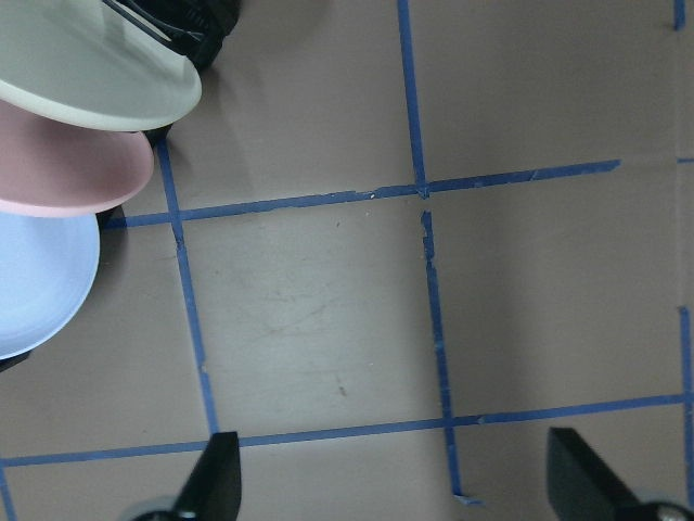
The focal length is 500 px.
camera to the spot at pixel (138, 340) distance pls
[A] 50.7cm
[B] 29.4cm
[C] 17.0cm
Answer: A
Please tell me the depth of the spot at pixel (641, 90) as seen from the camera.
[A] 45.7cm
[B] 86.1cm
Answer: A
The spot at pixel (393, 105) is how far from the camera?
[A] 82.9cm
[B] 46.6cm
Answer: B
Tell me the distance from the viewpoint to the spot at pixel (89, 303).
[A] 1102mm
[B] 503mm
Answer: B
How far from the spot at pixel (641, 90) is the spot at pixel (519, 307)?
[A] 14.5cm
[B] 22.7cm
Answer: B
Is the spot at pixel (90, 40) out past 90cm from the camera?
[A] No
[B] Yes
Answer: A
